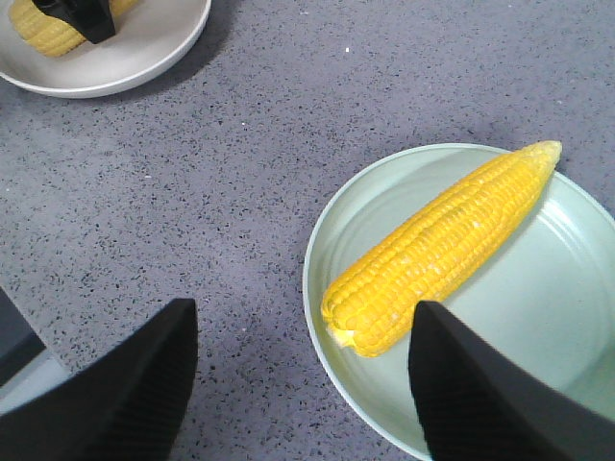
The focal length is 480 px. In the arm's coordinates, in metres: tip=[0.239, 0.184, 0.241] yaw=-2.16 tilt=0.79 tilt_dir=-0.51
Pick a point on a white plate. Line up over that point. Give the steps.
White plate: pixel (539, 302)
Where the gripper would land: (322, 386)
Offset right in the picture ≈ 0.130 m
Offset up in the picture ≈ 0.050 m
Picture right, in the arm's axes = (cos(yaw), sin(yaw)) = (cos(-2.16), sin(-2.16)) = (-0.556, -0.831)
Picture up, in the arm's axes = (-sin(yaw), cos(yaw)) = (0.831, -0.556)
Move = offset right · picture right + offset up · picture up = 0.130 · (-0.556, -0.831) + 0.050 · (0.831, -0.556) = (-0.031, -0.136) m
Target = tip + move = (0.239, 0.184) + (-0.031, -0.136) = (0.208, 0.048) m
Length of the move = √((-0.031)² + (-0.136)²) = 0.139 m
Lined up before moving (within 0.02 m)? 0.139 ≥ 0.02, so no
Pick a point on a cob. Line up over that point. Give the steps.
Cob: pixel (430, 254)
Where the gripper would land: (322, 386)
Offset right in the picture ≈ 0.059 m
Offset up in the picture ≈ 0.063 m
Picture right, in the arm's axes = (cos(yaw), sin(yaw)) = (cos(-2.16), sin(-2.16)) = (-0.556, -0.831)
Picture up, in the arm's axes = (-sin(yaw), cos(yaw)) = (0.831, -0.556)
Move = offset right · picture right + offset up · picture up = 0.059 · (-0.556, -0.831) + 0.063 · (0.831, -0.556) = (0.020, -0.084) m
Target = tip + move = (0.239, 0.184) + (0.020, -0.084) = (0.259, 0.100) m
Length of the move = √(0.020² + (-0.084)²) = 0.086 m
Lined up before moving (within 0.02 m)? 0.086 ≥ 0.02, so no
